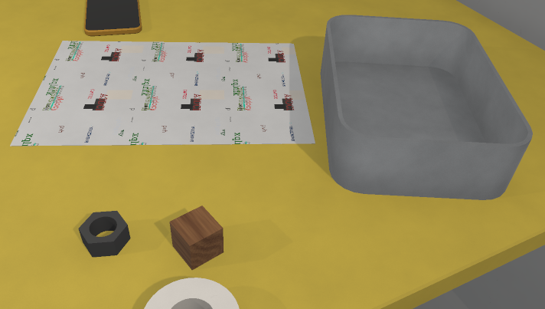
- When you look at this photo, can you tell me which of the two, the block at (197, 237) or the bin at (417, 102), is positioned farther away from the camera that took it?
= bin
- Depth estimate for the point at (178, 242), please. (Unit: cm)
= 37.9
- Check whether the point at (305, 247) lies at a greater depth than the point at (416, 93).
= no
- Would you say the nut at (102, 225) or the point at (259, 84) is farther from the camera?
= point at (259, 84)
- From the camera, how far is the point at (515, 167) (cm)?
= 43.8
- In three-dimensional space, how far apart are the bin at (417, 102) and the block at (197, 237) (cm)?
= 32.2
